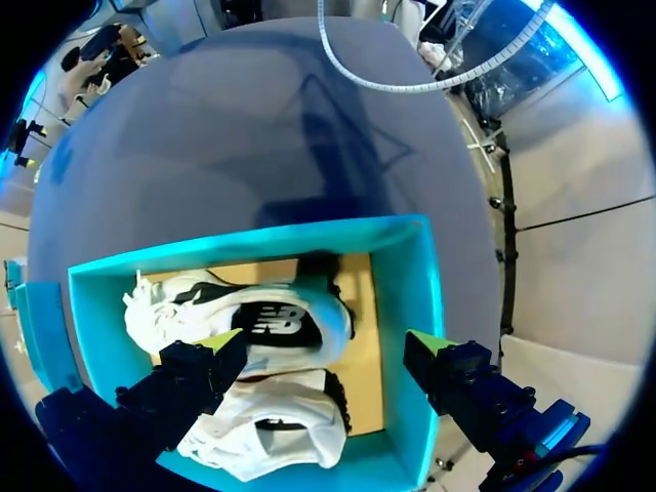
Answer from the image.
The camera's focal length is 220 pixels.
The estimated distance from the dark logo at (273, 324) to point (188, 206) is 20.8 cm.
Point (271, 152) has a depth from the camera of 27.8 cm.
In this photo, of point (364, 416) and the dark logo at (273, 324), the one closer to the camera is the dark logo at (273, 324).
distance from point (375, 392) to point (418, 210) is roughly 26.5 cm
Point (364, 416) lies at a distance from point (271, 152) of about 40.7 cm.
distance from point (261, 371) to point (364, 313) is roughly 14.8 cm
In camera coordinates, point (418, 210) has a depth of 28.6 cm.
